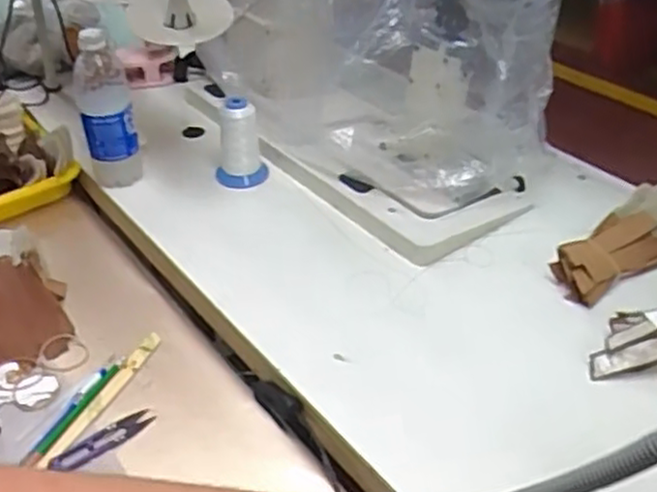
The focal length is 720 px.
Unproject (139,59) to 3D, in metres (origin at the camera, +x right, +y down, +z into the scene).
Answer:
(-0.305, -0.302, 1.159)

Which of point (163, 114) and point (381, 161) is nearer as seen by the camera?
point (381, 161)

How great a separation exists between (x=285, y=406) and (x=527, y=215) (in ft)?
1.320

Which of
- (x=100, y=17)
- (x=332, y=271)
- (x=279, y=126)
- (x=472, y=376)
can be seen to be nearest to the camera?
(x=472, y=376)

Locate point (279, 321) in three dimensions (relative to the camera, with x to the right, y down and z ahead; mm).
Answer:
(-59, 90, 862)

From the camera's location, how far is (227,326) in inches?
30.32

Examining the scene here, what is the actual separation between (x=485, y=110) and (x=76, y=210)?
1.800 feet

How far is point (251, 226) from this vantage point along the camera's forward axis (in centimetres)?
93.2

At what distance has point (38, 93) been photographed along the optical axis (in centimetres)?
116.2

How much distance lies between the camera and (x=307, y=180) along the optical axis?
935mm

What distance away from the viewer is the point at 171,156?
102.2cm

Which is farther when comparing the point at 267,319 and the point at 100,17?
the point at 100,17

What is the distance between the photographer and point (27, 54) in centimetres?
116.4

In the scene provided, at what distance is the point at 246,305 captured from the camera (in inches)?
34.88

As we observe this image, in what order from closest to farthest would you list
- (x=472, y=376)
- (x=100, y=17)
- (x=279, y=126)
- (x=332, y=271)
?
1. (x=472, y=376)
2. (x=332, y=271)
3. (x=279, y=126)
4. (x=100, y=17)

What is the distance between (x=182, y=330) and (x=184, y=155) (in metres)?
0.322

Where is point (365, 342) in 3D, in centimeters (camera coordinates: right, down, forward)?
(4.0, 10.6, 80.0)

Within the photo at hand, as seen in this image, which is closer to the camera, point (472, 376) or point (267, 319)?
point (472, 376)

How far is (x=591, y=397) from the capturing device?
697 mm

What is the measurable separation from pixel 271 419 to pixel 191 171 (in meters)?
0.438

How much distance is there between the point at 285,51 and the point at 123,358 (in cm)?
49.1

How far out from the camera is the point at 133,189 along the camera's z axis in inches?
37.57

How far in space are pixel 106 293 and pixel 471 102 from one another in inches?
19.46
